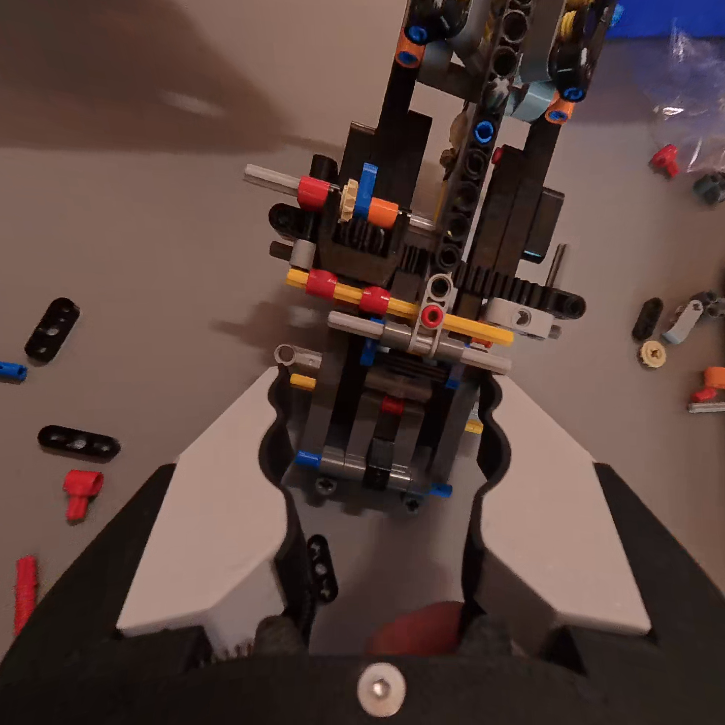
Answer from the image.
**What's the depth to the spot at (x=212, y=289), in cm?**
17 cm

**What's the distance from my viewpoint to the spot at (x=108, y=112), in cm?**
18 cm

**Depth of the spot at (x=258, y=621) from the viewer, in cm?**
6 cm

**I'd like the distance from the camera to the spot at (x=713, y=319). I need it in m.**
0.20 m

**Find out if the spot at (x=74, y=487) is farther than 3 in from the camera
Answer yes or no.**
yes

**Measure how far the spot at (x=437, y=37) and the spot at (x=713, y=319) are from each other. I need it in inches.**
7 in

